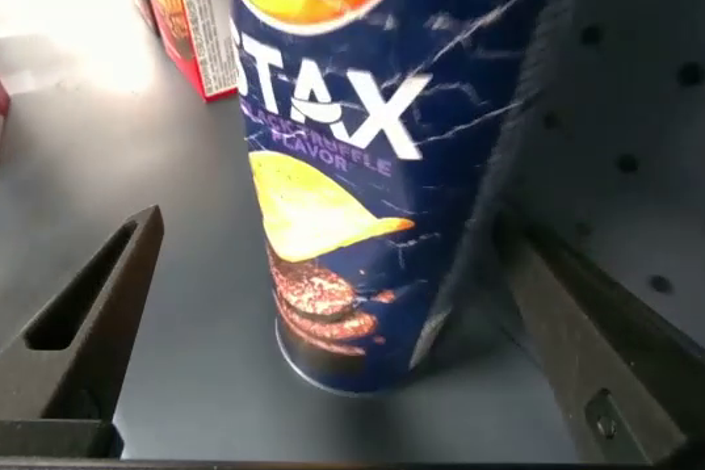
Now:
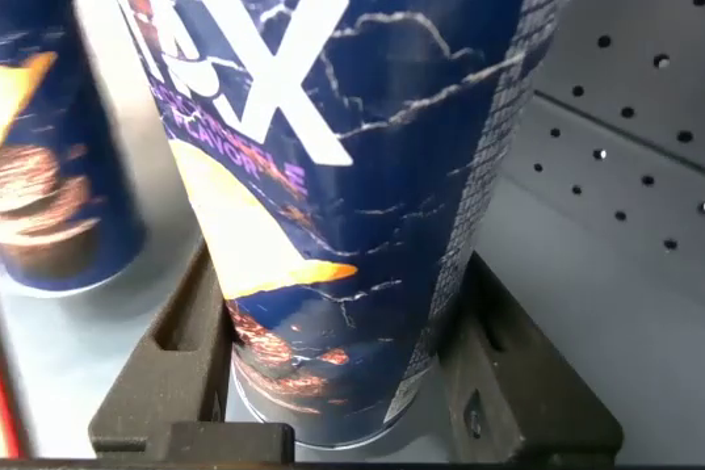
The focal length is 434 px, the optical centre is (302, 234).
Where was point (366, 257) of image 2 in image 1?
on the gripper
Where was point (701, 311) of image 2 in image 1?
out of view
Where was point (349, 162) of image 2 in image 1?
moved
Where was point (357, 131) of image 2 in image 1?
moved
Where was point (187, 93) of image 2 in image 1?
on the gripper
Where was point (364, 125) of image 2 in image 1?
moved
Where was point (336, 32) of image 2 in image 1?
moved
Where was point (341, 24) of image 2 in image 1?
moved
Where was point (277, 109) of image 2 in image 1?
moved
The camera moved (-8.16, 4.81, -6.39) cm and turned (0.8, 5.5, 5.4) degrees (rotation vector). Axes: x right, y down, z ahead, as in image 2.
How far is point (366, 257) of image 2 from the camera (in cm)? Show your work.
In image 1: it moves with the camera, so can't triangulate
Depth by eye ≈ 6.8 cm
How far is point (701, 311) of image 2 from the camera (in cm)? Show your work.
In image 1: out of view, so can't triangulate
Depth by eye ≈ 23.0 cm
